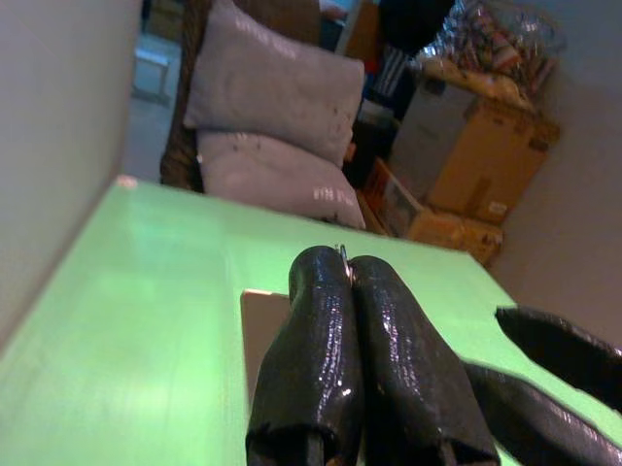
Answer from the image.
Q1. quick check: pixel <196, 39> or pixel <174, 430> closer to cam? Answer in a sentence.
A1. That's pixel <174, 430>.

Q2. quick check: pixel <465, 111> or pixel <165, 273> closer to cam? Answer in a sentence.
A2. That's pixel <165, 273>.

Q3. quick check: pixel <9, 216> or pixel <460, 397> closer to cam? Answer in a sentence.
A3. That's pixel <460, 397>.

